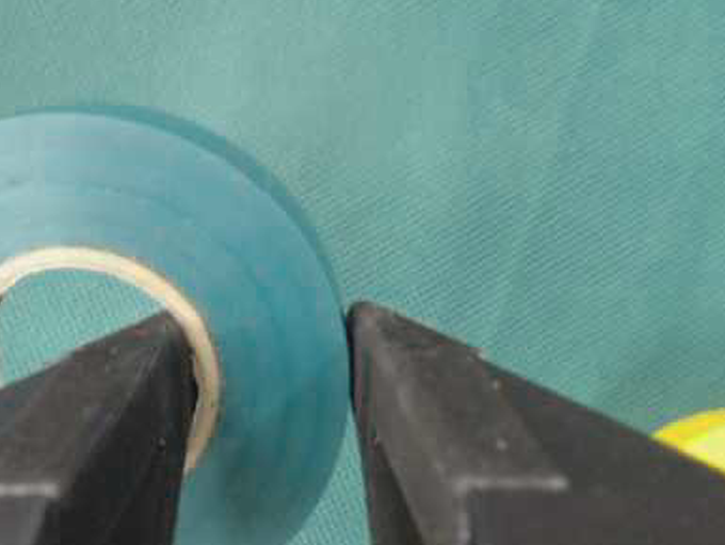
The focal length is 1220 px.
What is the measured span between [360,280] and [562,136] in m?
0.051

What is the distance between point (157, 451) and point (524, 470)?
52mm

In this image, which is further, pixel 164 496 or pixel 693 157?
pixel 693 157

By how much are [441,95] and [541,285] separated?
0.142 ft

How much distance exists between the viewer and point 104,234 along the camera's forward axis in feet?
0.478

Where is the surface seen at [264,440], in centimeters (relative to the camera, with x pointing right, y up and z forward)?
(-1.2, -2.1, 15.2)

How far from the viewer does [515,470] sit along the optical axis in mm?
94

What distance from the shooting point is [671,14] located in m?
0.258

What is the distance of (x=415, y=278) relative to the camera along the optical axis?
0.246m

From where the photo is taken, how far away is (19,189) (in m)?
0.146

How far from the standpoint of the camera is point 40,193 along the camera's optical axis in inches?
5.72

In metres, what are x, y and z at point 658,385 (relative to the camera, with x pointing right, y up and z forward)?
(0.060, -0.023, 0.253)

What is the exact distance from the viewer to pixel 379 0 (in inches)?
9.77

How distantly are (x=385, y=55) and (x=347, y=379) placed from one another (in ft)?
0.360

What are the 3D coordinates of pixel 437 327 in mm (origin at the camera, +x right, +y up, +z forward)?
(15, -11, 246)

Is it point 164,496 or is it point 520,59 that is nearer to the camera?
point 164,496

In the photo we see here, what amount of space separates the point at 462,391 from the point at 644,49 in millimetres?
160

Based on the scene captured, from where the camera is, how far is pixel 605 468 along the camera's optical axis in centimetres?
9.4

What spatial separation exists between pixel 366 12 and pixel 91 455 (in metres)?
0.163

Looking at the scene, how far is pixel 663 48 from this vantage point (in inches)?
10.14

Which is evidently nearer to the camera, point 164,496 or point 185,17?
point 164,496
